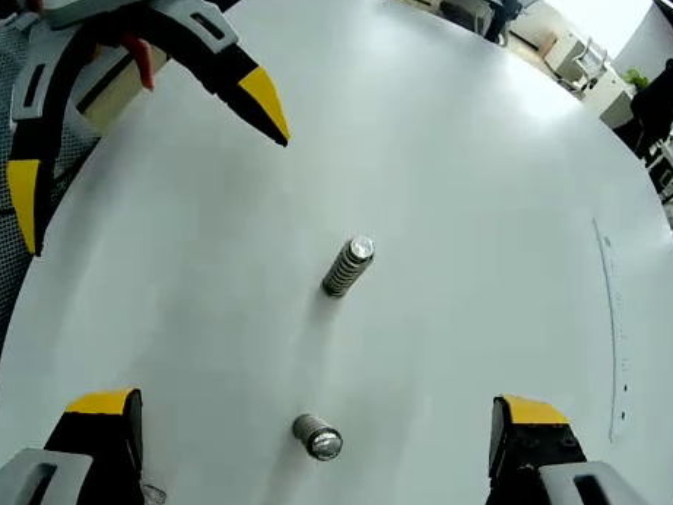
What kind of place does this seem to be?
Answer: It looks like an office with desks and chairs in the background.
Distance between the sprung pins at (316,435) and the spot at (177,98) please
Reply in plain English.
Answer: The distance is about 29.2 cm.
Tell me: the spot at (251,83) or the spot at (336,251), which is nearer the camera? Reply in plain English.
Answer: That would be the spot at (251,83).
How far off is the sprung pins at (316,435) from whoever took this picture? Reply in plain English.
Answer: It's 11.1 cm away.
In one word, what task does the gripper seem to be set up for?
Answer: Grasping
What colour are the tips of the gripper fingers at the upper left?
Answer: They are yellow and black.
